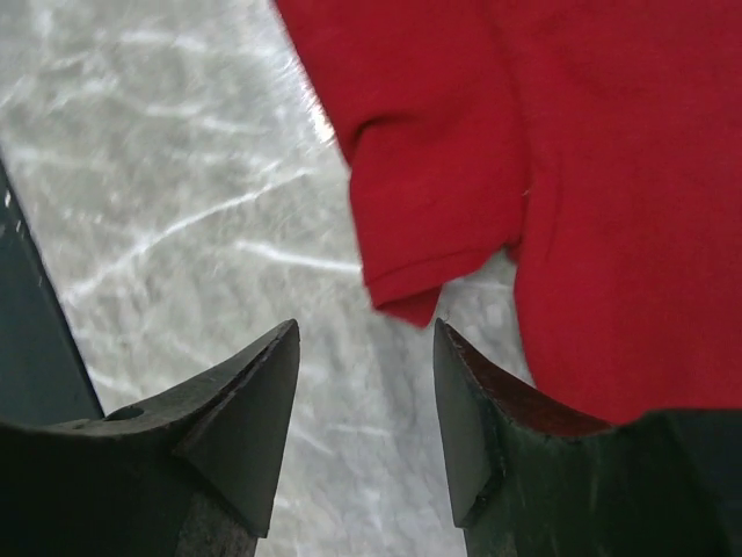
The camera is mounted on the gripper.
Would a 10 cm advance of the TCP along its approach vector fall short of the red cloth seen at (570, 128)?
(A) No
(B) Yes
A
